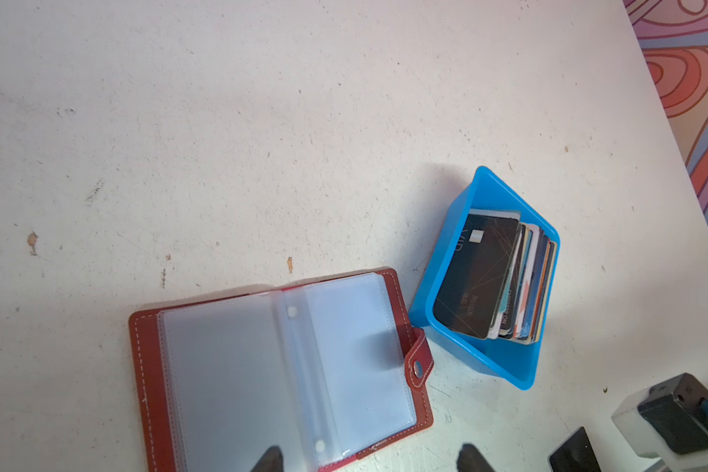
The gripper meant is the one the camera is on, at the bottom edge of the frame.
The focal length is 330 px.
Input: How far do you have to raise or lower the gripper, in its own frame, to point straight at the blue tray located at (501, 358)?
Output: You'd move 5.8 cm down.
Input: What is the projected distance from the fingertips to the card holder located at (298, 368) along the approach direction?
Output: Close to 8.9 cm.
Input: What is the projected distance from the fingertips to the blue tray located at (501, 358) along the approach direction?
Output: Close to 11.6 cm.
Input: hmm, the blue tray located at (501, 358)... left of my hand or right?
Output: Going by the photo, right.
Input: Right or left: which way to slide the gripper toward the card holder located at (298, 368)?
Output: I'd say left.
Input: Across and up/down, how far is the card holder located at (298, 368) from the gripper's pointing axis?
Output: You'd move 4.1 cm left and 4.2 cm down.
